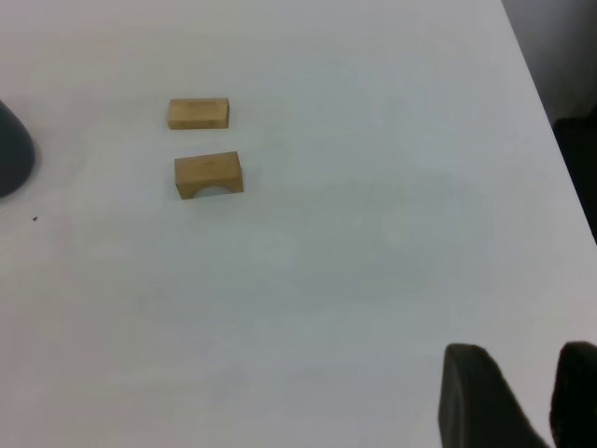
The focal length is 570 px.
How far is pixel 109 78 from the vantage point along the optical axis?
615 millimetres

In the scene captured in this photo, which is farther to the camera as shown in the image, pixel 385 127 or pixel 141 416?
pixel 385 127

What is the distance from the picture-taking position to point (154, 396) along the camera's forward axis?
0.46m

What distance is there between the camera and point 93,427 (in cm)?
44.8

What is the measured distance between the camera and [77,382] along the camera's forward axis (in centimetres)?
46.5

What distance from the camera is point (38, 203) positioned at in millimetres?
544

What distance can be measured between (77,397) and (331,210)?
0.27 m

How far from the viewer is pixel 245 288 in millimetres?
498

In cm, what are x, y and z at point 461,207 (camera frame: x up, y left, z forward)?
(2.0, -15.6, 53.1)

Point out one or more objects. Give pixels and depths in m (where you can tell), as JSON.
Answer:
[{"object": "arch", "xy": [209, 174], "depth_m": 0.526}, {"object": "bar", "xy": [198, 113], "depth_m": 0.570}, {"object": "cup", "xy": [11, 154]}]

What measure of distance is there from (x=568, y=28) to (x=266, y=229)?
738 millimetres

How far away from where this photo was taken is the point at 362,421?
0.45 m

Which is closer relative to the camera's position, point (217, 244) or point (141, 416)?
point (141, 416)

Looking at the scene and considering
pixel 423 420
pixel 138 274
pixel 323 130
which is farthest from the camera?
pixel 323 130

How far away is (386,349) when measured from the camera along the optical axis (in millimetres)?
471

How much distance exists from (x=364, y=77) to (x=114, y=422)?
0.41 meters

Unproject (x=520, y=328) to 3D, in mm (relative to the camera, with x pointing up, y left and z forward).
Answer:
(-83, -189, 477)

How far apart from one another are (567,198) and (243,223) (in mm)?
303
